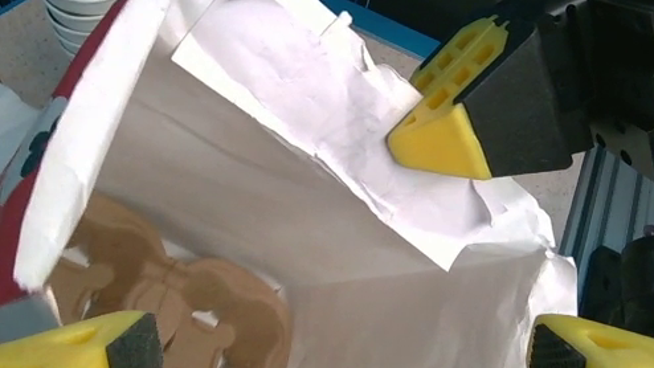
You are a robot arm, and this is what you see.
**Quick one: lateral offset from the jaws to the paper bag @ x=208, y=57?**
left: 5.0 cm

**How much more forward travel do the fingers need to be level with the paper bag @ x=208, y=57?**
11.7 cm

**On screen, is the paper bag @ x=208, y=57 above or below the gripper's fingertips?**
above

